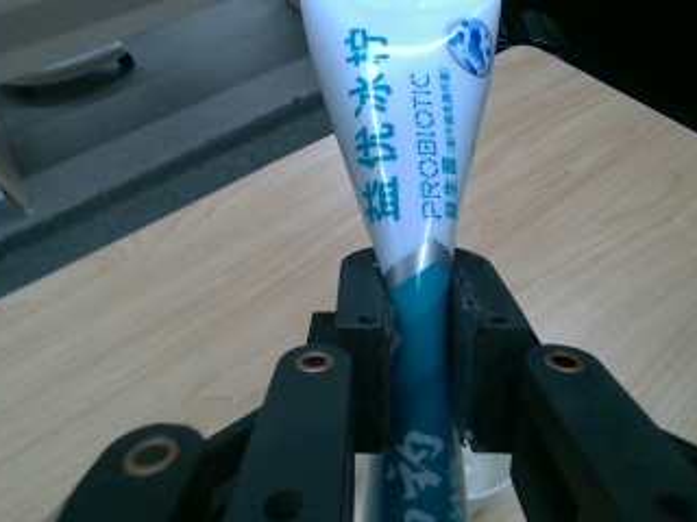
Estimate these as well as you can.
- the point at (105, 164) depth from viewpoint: 140 centimeters.
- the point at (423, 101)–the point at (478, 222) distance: 32 centimeters.
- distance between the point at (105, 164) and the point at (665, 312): 146 centimeters.
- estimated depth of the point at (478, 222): 39 centimeters.
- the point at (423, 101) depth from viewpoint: 9 centimeters.
